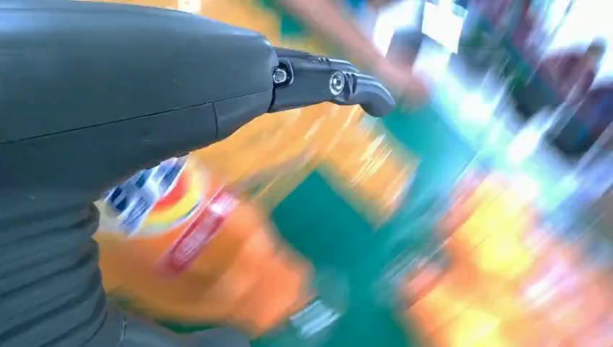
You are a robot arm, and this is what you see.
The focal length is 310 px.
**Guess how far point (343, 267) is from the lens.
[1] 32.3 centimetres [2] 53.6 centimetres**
1

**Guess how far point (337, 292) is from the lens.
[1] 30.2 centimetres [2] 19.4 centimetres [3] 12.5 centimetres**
1

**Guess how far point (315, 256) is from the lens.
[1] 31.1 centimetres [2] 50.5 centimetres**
1

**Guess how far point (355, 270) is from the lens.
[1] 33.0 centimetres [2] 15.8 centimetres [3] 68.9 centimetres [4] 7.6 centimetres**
1

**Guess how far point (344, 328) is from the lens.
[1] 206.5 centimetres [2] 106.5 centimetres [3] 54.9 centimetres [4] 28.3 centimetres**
4

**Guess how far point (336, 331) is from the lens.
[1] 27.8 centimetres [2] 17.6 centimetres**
1

